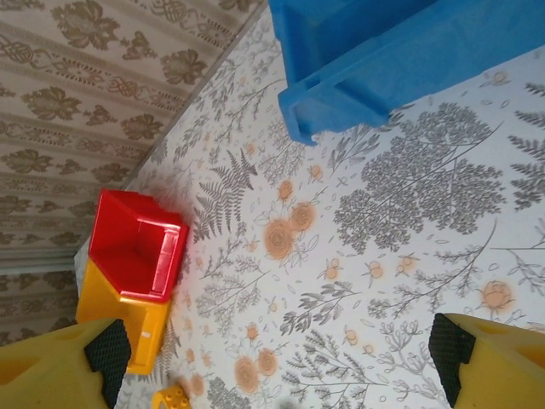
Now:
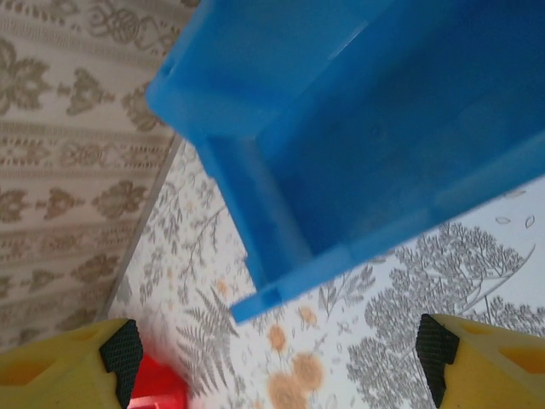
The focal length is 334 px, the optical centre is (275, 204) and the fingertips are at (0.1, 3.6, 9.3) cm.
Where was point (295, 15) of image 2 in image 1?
out of view
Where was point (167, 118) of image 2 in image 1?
out of view
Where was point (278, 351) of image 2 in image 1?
[283, 201]
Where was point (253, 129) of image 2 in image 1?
[319, 15]
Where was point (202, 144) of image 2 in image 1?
[278, 10]
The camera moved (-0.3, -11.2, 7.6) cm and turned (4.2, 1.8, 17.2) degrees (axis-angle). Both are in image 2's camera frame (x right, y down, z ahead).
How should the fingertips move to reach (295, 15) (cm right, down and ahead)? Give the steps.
Same point in image 1: out of view, so can't triangulate
Depth by eye ~ 19.7 cm
Right of the camera = (x - centre x) * depth / focal length = (295 - 275) * 19.7 / 334 = 1.2 cm
Down from the camera = (y - centre y) * depth / focal length = (15 - 204) * 19.7 / 334 = -11.1 cm
From the fingertips = (right, down, depth) - fingertips = (1.2, -11.1, 19.7) - (0.1, 3.6, 9.3) = (1.1, -14.7, 10.4) cm
If I closed now, would that point be between the fingertips? no
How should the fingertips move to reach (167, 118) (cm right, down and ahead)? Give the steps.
Same point in image 1: out of view, so can't triangulate
Depth by eye ~ 22.2 cm
Right of the camera = (x - centre x) * depth / focal length = (167 - 275) * 22.2 / 334 = -7.2 cm
Down from the camera = (y - centre y) * depth / focal length = (118 - 204) * 22.2 / 334 = -5.7 cm
From the fingertips = (right, down, depth) - fingertips = (-7.2, -5.7, 22.2) - (0.1, 3.6, 9.3) = (-7.3, -9.3, 12.9) cm
If I closed now, would that point be between the fingertips? no
